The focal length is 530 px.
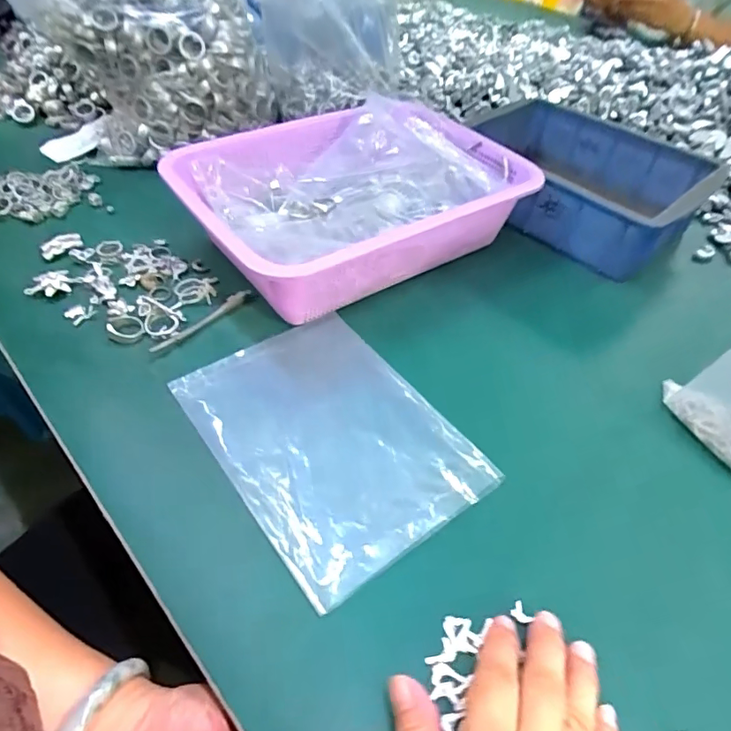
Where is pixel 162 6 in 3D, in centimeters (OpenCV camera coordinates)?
(-19.5, -34.3, 50.2)

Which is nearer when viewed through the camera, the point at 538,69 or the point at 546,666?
the point at 546,666

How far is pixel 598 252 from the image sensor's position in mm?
506

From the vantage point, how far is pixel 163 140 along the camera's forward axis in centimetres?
56.5

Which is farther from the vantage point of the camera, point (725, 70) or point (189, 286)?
point (725, 70)

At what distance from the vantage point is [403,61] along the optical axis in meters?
0.86

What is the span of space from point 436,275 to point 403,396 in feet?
0.53

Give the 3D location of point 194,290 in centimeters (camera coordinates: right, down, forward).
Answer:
(-14.6, -6.4, 45.0)

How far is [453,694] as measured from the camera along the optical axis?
0.26 metres

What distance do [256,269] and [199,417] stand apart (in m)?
0.11

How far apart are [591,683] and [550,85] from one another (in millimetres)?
729

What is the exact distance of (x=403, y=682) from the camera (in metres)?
0.24

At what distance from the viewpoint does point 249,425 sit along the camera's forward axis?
1.218ft

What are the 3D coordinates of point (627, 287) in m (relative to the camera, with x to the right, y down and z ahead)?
(0.254, -0.076, 0.510)

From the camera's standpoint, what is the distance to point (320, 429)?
368mm

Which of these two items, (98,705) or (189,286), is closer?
(98,705)

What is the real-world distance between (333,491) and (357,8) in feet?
1.79

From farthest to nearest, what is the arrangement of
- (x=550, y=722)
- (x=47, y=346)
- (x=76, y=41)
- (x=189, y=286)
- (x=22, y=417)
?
(x=22, y=417), (x=76, y=41), (x=189, y=286), (x=47, y=346), (x=550, y=722)

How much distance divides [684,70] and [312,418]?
0.67 meters

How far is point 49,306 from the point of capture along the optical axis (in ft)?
1.44

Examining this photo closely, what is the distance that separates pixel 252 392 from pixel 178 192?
0.576ft

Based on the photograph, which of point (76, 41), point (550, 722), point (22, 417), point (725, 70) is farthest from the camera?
point (22, 417)

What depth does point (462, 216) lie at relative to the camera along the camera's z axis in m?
0.43
